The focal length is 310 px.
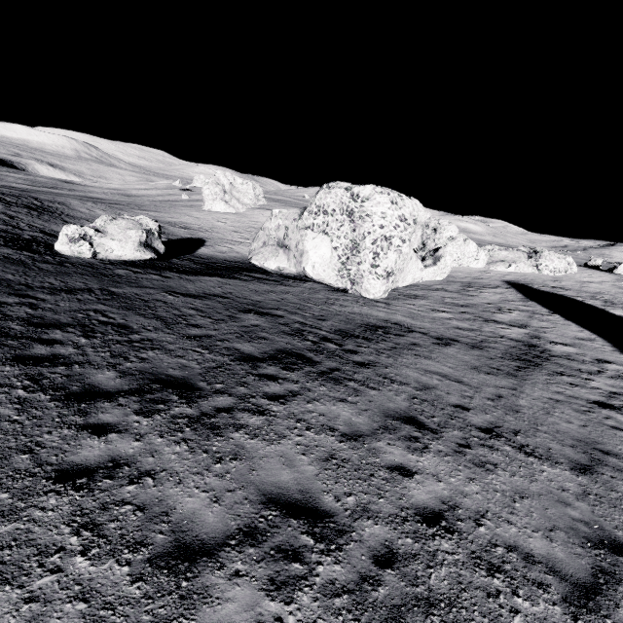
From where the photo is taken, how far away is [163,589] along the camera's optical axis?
3615mm

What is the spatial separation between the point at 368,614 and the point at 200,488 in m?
2.87

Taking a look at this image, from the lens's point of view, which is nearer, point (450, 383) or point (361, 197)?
point (450, 383)

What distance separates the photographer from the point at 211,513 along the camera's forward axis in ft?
15.1

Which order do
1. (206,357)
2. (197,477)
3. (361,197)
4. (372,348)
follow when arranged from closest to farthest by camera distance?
(197,477) < (206,357) < (372,348) < (361,197)

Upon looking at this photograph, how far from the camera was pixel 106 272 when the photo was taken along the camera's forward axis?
15984mm

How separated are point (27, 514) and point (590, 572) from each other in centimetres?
843

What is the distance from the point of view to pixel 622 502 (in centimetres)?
688

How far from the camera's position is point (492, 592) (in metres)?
4.40

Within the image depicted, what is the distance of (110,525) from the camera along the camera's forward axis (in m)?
4.15

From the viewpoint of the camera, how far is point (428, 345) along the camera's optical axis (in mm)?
14406

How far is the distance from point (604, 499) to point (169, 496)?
8.93 m

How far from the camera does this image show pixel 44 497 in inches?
169

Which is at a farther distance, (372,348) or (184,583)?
(372,348)

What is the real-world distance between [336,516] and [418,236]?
129 feet

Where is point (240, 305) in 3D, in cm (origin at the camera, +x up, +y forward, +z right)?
(30, 1495, -339)

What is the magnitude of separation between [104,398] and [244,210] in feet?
203

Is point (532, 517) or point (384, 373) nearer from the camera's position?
point (532, 517)

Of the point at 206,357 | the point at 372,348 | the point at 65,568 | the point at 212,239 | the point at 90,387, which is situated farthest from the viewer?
the point at 212,239

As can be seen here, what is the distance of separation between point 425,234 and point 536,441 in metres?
33.8

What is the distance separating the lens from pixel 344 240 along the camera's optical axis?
2048cm

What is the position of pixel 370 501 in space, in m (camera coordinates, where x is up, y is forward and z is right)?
(-3.31, 5.43, 1.03)

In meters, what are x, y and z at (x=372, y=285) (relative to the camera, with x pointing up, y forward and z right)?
(1.71, 20.62, 4.03)
